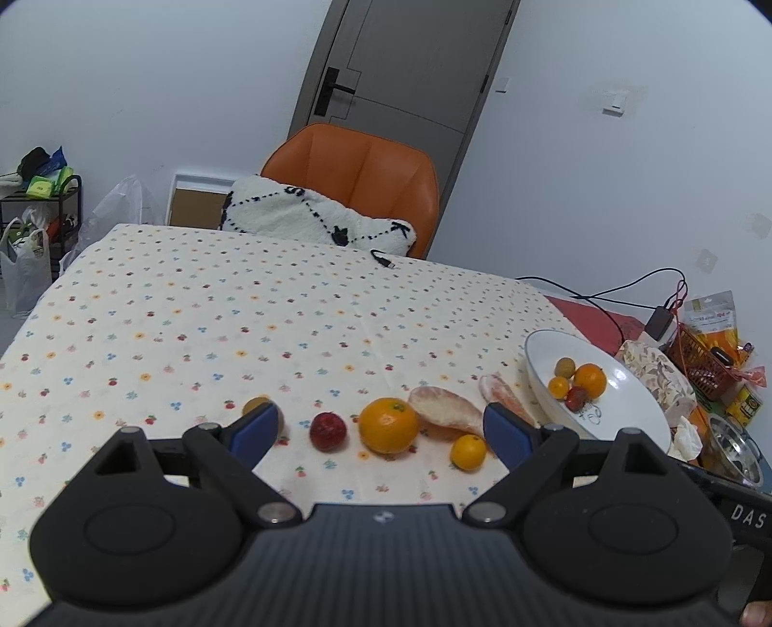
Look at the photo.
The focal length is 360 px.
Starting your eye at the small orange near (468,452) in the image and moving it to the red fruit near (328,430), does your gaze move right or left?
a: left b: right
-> a
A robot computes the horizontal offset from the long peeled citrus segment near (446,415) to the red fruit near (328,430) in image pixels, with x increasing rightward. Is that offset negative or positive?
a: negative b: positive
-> a
